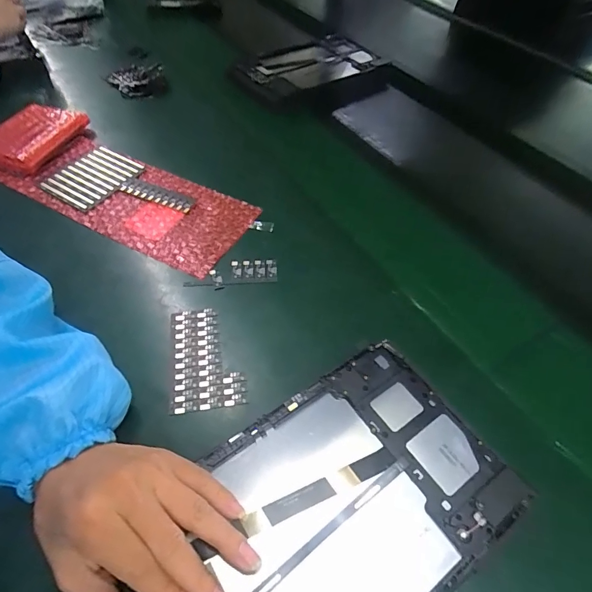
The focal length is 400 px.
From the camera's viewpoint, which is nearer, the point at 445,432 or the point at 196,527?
the point at 196,527

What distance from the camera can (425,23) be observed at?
97.6 centimetres

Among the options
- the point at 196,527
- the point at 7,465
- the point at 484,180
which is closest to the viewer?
the point at 196,527

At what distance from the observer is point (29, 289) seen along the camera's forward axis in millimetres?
328

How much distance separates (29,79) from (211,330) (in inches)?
22.99

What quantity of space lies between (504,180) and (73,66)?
0.985 m

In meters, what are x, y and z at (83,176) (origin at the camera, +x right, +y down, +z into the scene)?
(-0.262, -0.148, 0.495)

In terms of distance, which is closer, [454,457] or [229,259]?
[454,457]

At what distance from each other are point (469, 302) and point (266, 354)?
255mm

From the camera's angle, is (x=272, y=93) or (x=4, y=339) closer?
(x=4, y=339)

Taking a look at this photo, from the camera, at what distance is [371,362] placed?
31.7 cm

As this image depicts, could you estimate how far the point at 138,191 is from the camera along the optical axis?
0.465m

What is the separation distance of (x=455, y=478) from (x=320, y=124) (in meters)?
0.489

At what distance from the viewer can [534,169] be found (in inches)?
22.05

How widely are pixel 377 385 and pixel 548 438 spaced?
0.456 ft

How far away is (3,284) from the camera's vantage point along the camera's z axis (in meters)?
0.317

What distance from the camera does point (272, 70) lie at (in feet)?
2.122

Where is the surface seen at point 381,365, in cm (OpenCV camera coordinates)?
(6.7, 5.5, 31.6)

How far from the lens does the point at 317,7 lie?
0.873m

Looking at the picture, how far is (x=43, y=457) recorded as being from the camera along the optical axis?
0.832ft

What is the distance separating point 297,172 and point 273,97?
0.142 metres

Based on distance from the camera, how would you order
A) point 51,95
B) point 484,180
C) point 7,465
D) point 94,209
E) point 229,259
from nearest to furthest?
point 7,465
point 229,259
point 94,209
point 484,180
point 51,95

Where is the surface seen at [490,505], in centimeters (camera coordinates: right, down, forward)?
(12.5, 13.5, 25.9)
